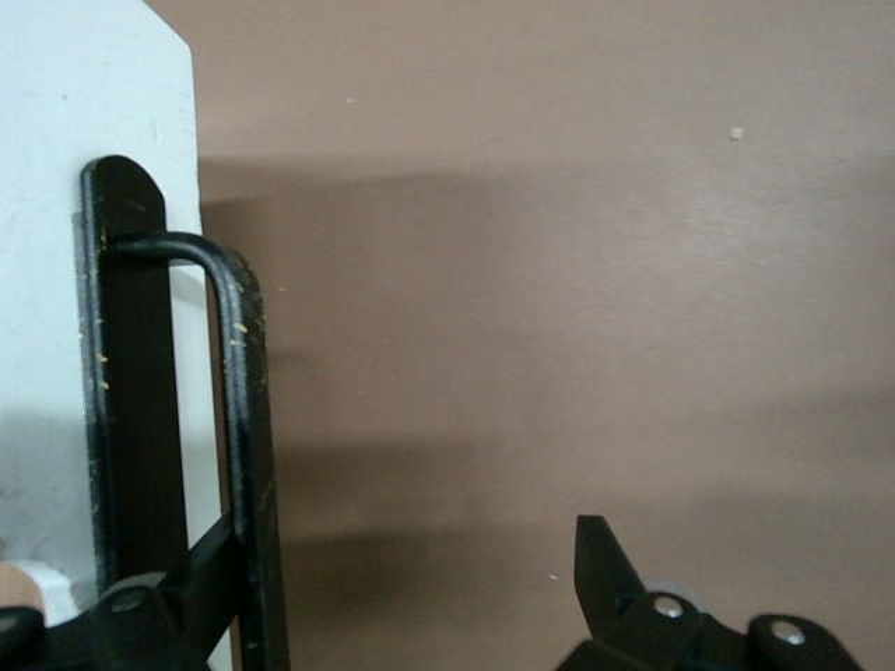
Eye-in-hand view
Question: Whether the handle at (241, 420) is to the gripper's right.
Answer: No.

